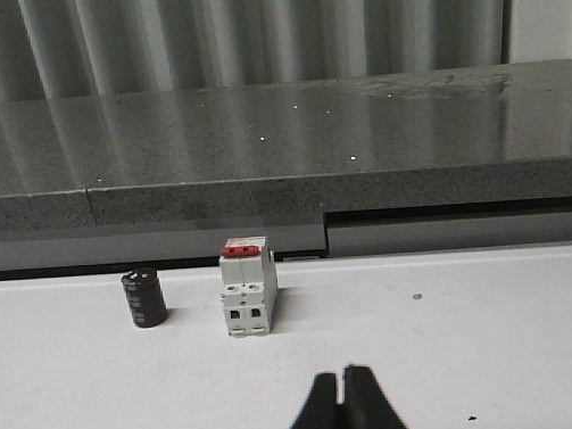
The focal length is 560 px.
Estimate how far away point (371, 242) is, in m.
0.590
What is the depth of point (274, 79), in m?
1.099
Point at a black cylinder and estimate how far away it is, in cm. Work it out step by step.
Pixel: (141, 283)
Endpoints: (137, 269), (152, 326)
Apparent span = sqrt((152 - 137)^2 + (326 - 269)^2) = 59 px
Physical span: about 5.2 cm
Distance = focal length * physical span / apparent span = 560 * 5.2 / 59 = 49.4 cm
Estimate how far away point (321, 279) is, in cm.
55.5
